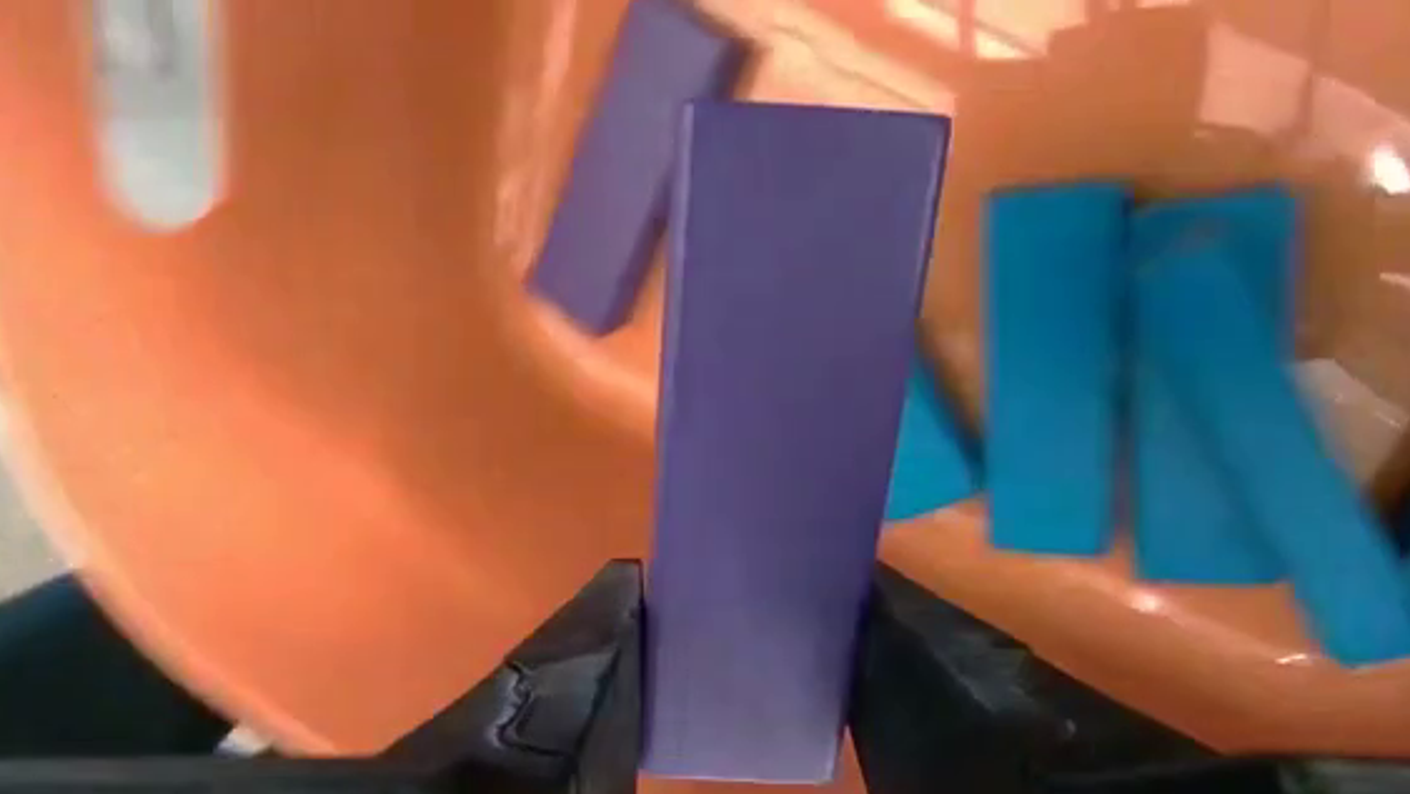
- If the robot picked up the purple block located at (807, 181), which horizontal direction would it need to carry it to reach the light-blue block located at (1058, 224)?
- Right
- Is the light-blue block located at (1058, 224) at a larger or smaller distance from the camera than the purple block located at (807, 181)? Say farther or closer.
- Farther
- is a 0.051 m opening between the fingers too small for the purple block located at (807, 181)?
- Nope
